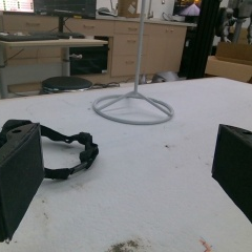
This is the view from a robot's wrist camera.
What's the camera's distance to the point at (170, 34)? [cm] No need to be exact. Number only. 316
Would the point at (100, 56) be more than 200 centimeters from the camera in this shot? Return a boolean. True
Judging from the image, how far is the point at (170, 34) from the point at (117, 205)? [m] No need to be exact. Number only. 3.31
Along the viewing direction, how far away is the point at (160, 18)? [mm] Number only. 3348
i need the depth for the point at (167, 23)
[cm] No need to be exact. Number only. 306
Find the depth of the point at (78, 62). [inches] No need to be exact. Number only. 105
